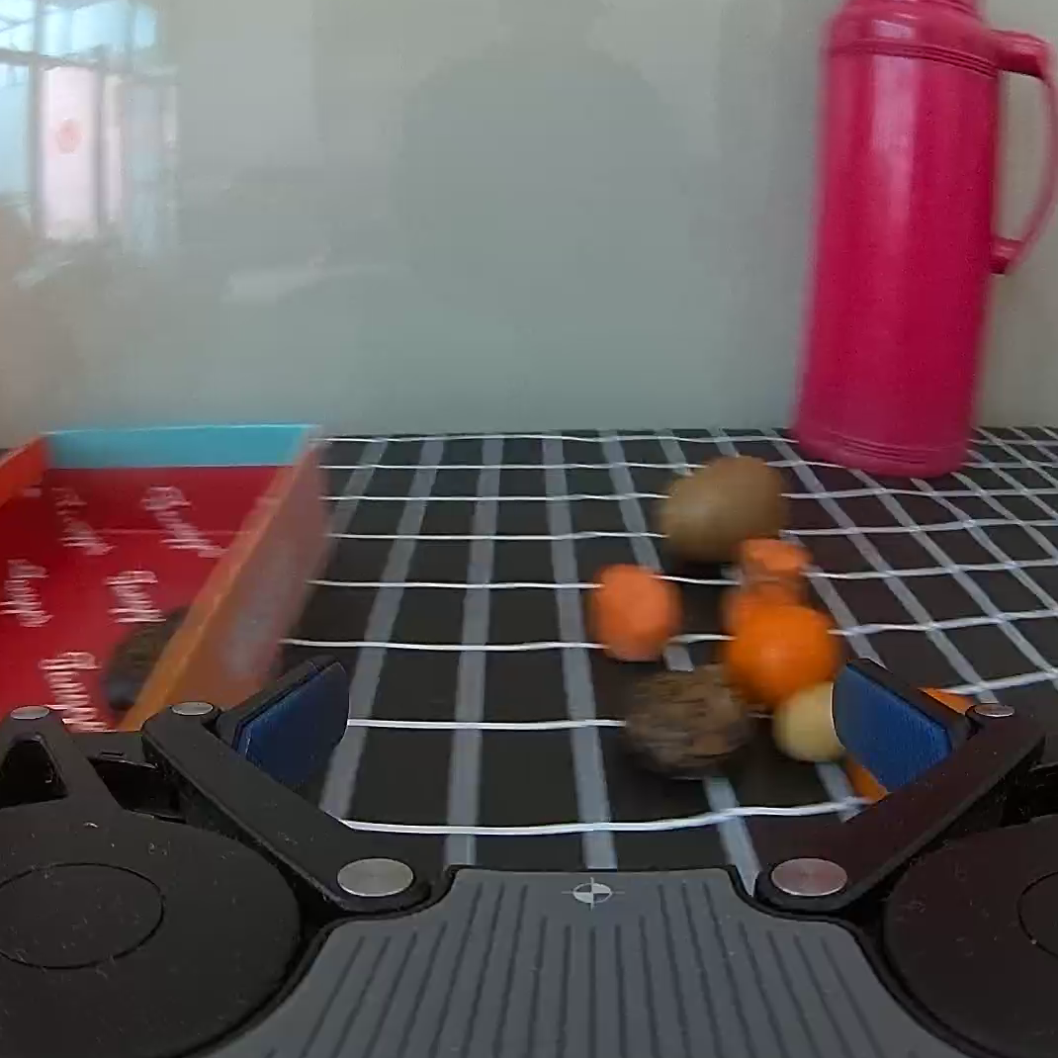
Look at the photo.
Question: If arms enter from the left and right edges of the photo and the nearer arm always does the grasp, should the right arm take the box at column 2, row 599?
Answer: no

Question: Moving the box at column 2, row 599 away from the photo's centre by pushing: which side is the pusher on, left or right?
Answer: right

